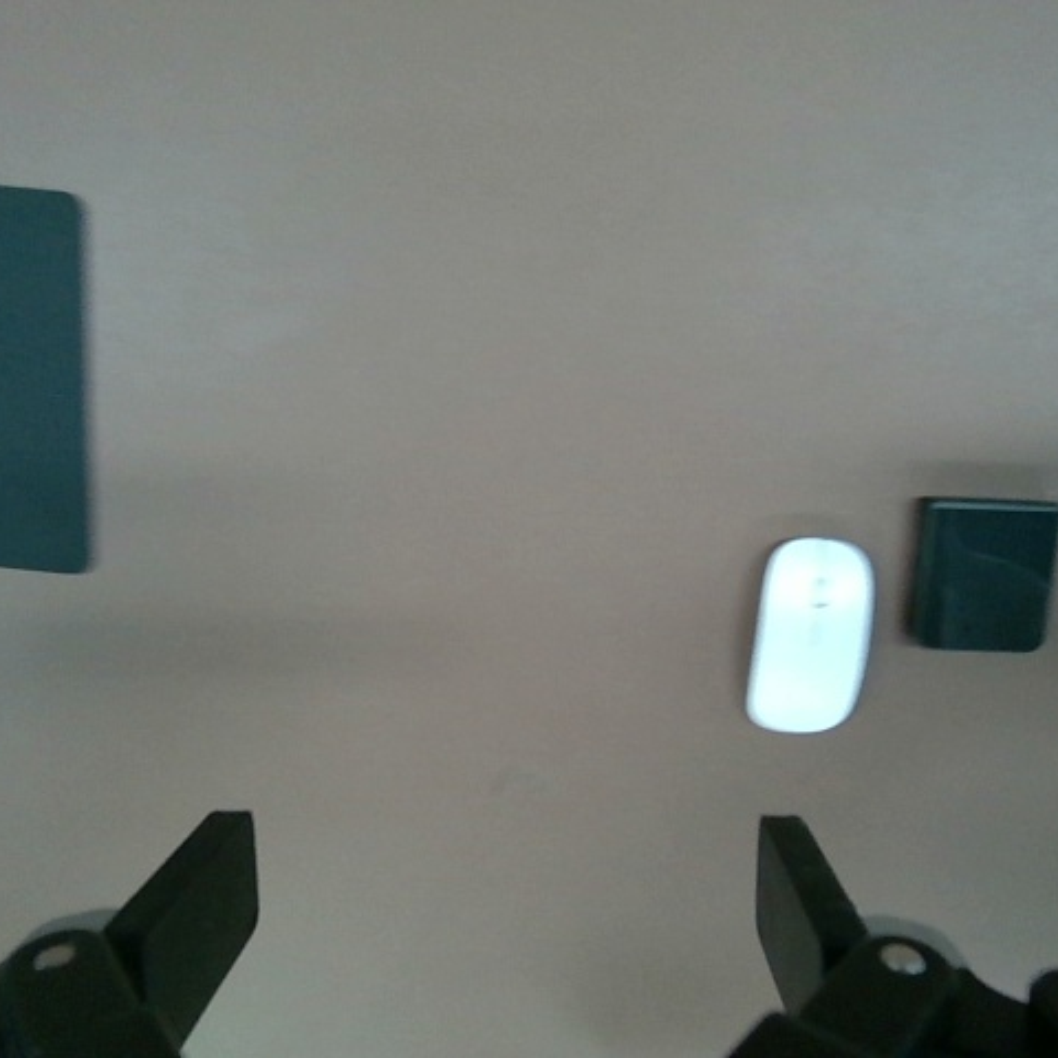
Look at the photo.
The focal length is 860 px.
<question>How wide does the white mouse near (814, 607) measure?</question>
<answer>6.3 cm</answer>
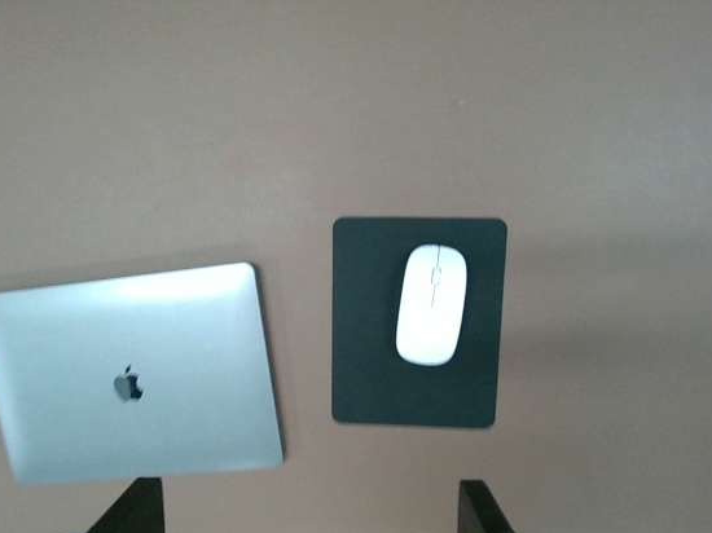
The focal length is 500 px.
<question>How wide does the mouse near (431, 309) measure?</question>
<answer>5.9 cm</answer>
